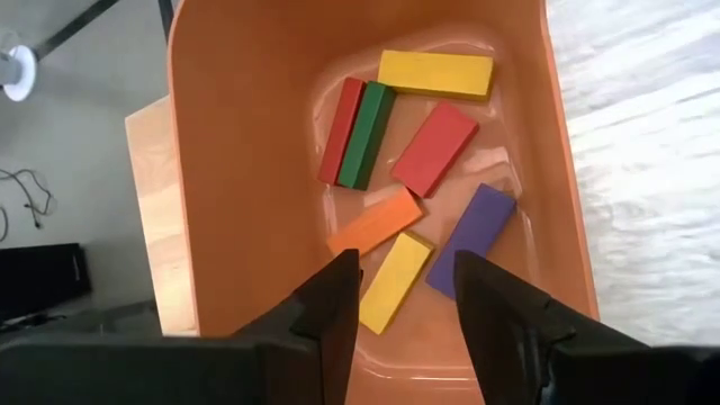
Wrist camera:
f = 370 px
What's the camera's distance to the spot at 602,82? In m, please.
Roughly 0.221 m
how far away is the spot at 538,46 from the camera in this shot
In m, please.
Roughly 0.169 m
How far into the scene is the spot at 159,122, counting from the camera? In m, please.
Roughly 0.365 m
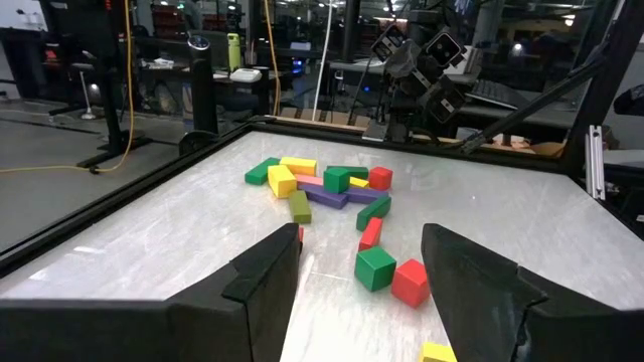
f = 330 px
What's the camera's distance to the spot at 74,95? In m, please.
Roughly 3.104 m
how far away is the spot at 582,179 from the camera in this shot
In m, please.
Roughly 0.652 m
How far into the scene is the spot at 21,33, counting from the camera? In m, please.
Roughly 2.897 m
